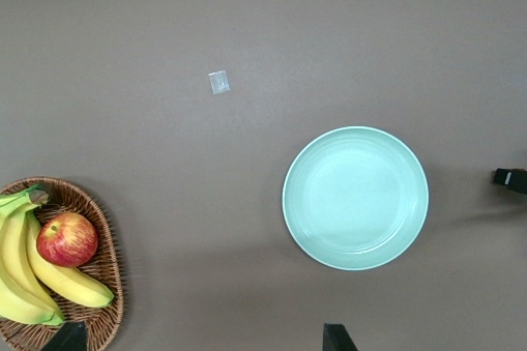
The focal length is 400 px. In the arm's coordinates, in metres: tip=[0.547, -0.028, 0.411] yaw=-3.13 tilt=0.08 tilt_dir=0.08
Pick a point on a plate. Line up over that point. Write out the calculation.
Plate: at (355, 199)
Where the gripper would land: (246, 196)
Error right in the picture ≈ 0.154 m
Error up in the picture ≈ -0.006 m
Picture right, in the arm's axes = (cos(yaw), sin(yaw)) = (cos(-3.13), sin(-3.13)) = (-1.000, -0.012)
Picture up, in the arm's axes = (-sin(yaw), cos(yaw)) = (0.012, -1.000)
Move = error right · picture right + error up · picture up = 0.154 · (-1.000, -0.012) + (-0.006) · (0.012, -1.000) = (-0.154, 0.004) m
Goal = tip + move = (0.547, -0.028) + (-0.154, 0.004) = (0.393, -0.024) m
Length of the move = √((-0.154)² + 0.004²) = 0.154 m
Lined up to begin with (within 0.02 m)? 0.154 ≥ 0.02, so no
